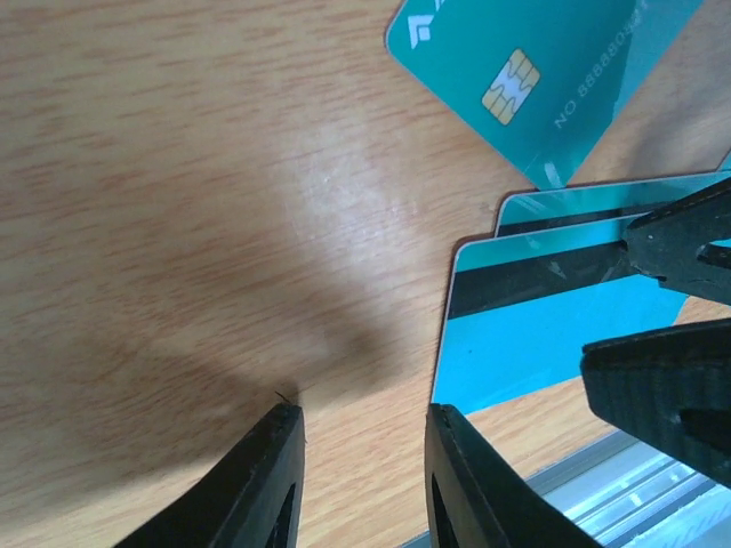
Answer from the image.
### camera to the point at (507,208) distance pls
The depth is 9.4 cm.

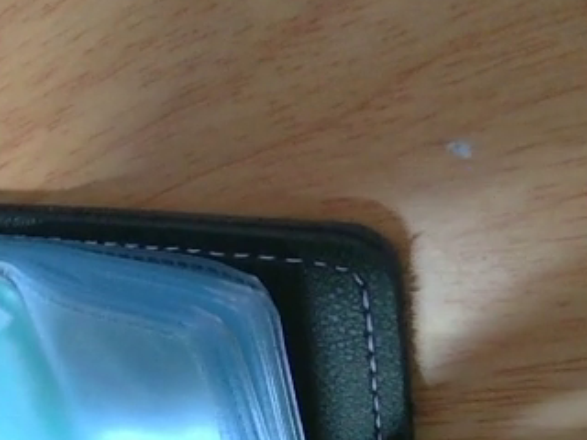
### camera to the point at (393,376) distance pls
The depth is 8.3 cm.

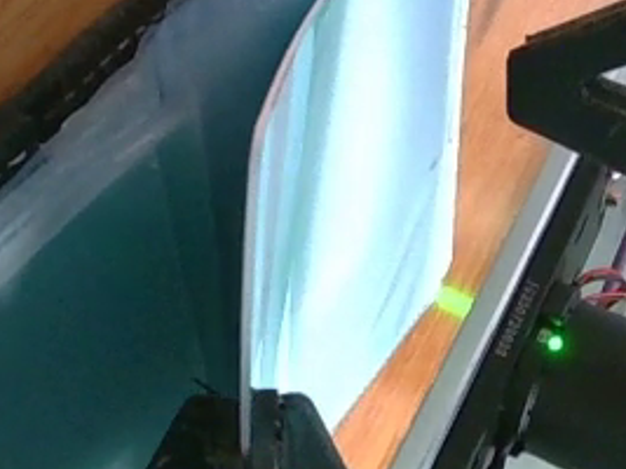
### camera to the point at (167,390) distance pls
The depth is 11.4 cm.

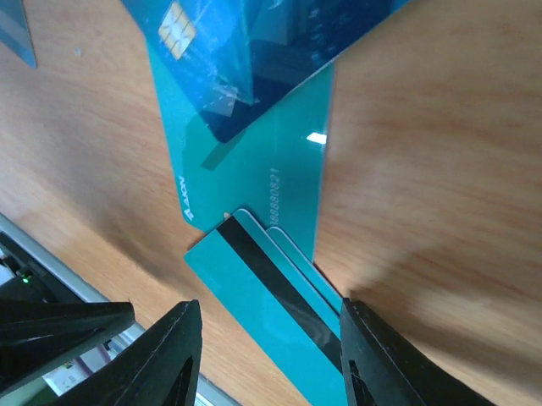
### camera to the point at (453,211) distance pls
The depth is 6.2 cm.

